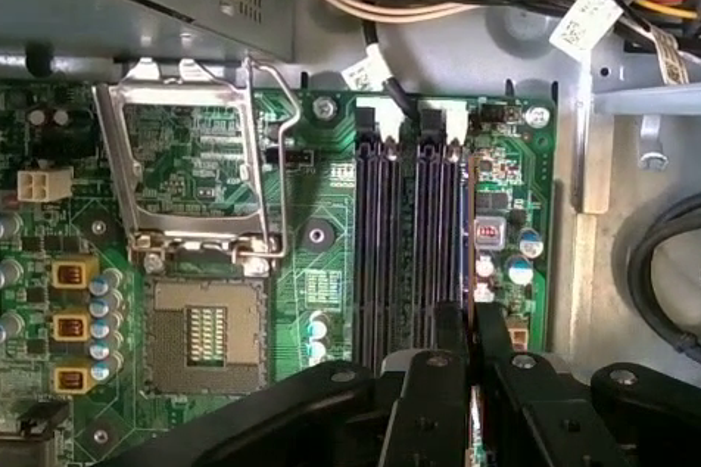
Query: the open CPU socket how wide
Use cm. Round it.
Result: ~4 centimeters
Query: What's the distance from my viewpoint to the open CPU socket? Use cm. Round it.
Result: ~20 centimeters
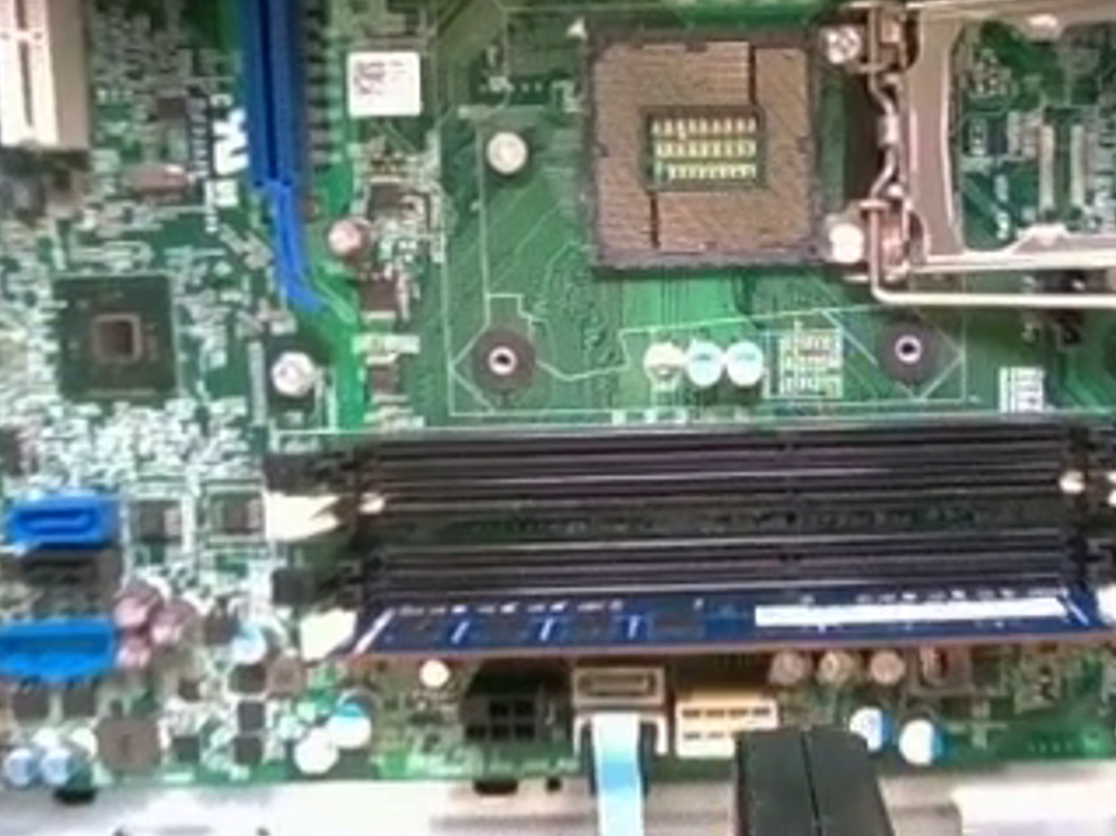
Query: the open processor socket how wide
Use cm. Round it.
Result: ~4 centimeters
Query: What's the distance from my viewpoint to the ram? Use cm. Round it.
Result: ~24 centimeters
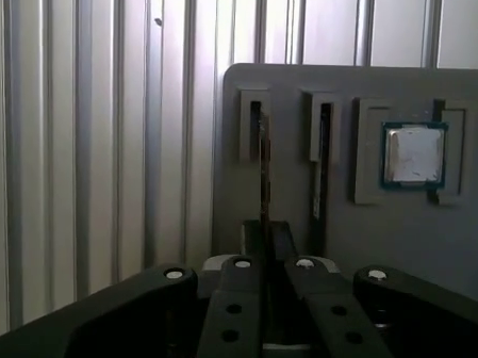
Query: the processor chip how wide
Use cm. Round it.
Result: ~4 centimeters
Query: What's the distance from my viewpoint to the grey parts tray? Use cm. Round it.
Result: ~23 centimeters
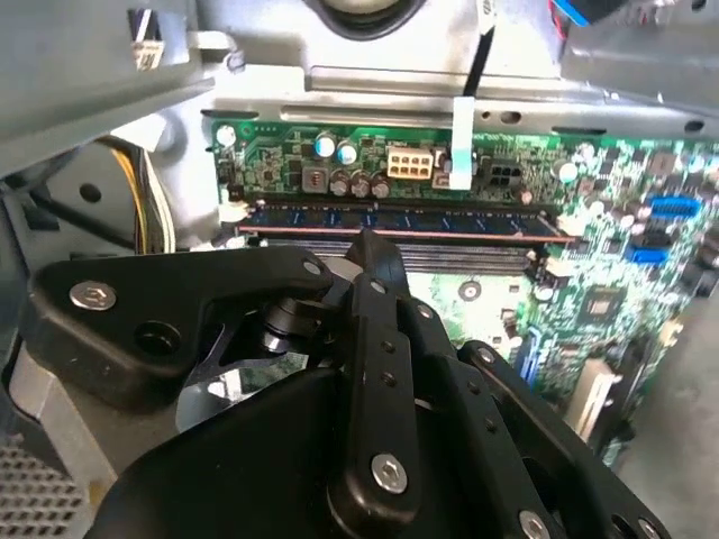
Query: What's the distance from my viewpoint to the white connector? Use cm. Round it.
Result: ~19 centimeters
